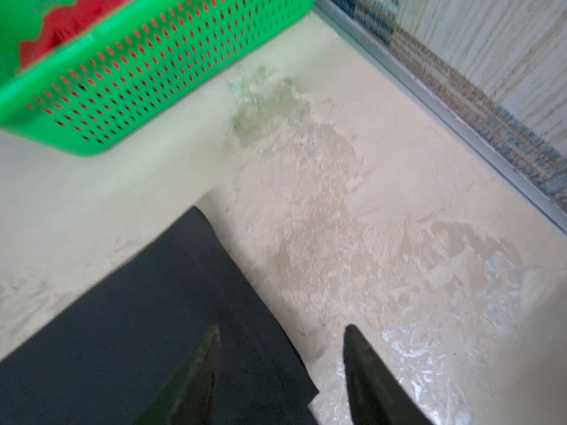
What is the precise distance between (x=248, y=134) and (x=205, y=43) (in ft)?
0.264

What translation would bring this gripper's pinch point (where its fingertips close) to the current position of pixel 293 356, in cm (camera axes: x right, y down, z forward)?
(0.8, 4.3, 7.0)

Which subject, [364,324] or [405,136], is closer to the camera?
[364,324]

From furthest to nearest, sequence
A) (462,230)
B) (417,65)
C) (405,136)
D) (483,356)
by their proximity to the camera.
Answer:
(417,65)
(405,136)
(462,230)
(483,356)

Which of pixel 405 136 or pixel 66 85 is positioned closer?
pixel 66 85

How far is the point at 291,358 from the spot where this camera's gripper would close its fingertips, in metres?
0.083

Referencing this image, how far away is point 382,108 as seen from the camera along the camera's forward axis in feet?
0.718

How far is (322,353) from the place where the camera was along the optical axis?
0.542 feet

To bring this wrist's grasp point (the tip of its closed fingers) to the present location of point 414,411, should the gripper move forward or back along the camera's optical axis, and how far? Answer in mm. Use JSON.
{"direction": "back", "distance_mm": 35}

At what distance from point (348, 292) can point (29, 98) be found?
0.241 meters

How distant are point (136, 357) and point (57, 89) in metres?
0.188

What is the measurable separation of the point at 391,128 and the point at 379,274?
0.121 m

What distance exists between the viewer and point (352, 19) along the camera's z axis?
0.310 metres

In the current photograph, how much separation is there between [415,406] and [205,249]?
0.539 feet

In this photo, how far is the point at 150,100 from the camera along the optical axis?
0.220 metres

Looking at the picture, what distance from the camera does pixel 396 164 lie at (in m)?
0.201

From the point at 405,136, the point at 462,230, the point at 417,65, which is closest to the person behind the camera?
the point at 462,230

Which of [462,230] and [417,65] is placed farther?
[417,65]

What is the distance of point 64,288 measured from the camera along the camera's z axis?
205 mm

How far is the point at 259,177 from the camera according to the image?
0.699ft

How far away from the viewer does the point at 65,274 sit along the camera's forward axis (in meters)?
0.209

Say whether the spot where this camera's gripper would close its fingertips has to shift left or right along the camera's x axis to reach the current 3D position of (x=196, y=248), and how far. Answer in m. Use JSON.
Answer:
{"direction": "left", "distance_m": 0.069}

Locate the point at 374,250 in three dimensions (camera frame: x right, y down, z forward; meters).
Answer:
(0.069, 0.027, 0.182)

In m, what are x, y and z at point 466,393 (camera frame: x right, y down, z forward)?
(0.113, 0.105, 0.150)

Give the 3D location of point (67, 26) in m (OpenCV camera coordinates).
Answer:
(-0.235, -0.189, 0.254)

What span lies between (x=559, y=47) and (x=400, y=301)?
0.195 metres

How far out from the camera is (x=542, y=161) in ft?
0.687
